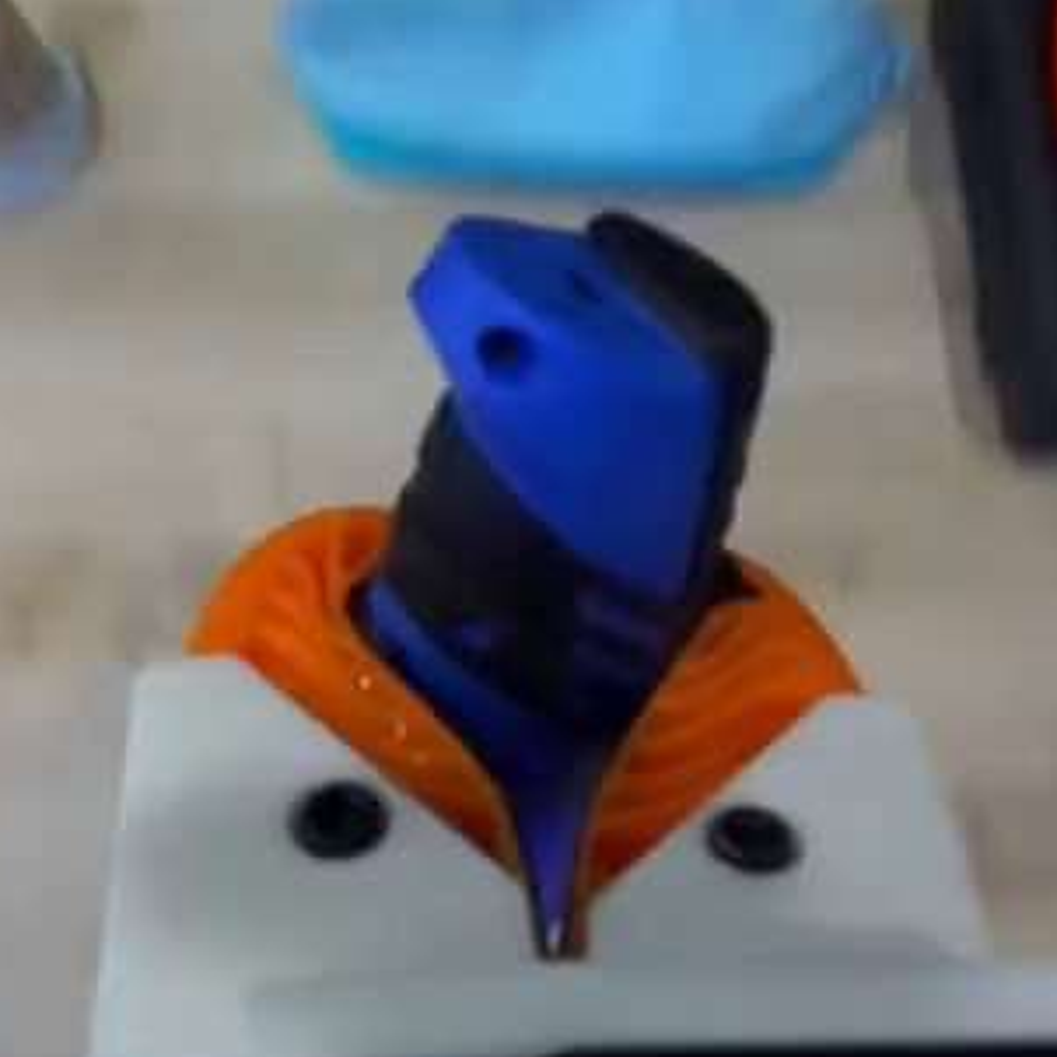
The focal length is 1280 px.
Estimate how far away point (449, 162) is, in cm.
52.3
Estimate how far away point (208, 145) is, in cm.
54.7
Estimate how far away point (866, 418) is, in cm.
52.0
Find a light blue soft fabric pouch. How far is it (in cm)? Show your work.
Pixel: (512, 54)
Opposite edges: (284, 41), (903, 70)
Size in the image = √((903 − 284)² + (70 − 41)²) = 620 px
Physical size ≈ 23.9 cm
Distance from the camera = focal length × physical size / size in the image = 1280 × 23.9 / 620 = 49.3 cm
